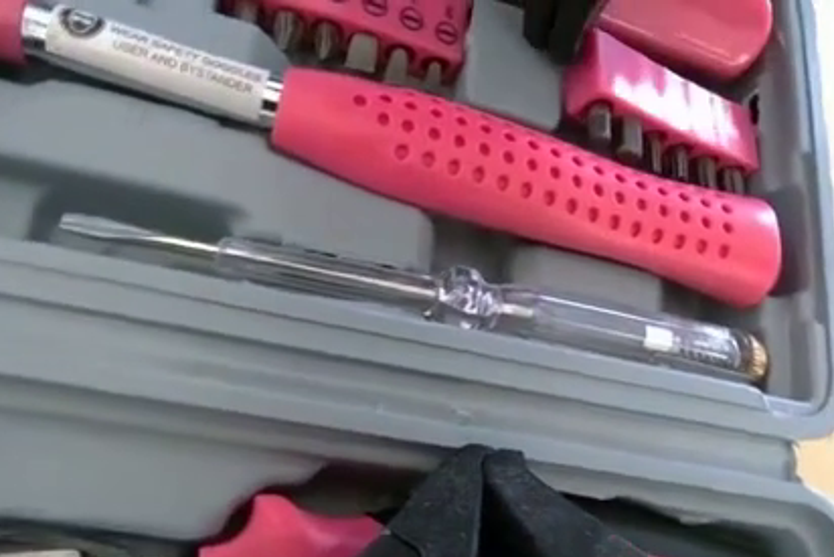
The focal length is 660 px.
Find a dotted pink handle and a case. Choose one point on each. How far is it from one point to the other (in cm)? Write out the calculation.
Dotted pink handle: at (444, 158), depth ≈ 11.4 cm
Case: at (17, 385), depth ≈ 9.1 cm
Offset in the image plane ≈ 7.3 cm
Depth offset = 11.4 - 9.1 = 2.3 cm
Distance = sqrt(offset in the image plane^2 + depth offset^2) = sqrt(7.3^2 + 2.3^2) = 7.7 cm
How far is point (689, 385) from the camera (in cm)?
11.7
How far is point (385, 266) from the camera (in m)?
0.110
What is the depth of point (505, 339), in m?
0.106
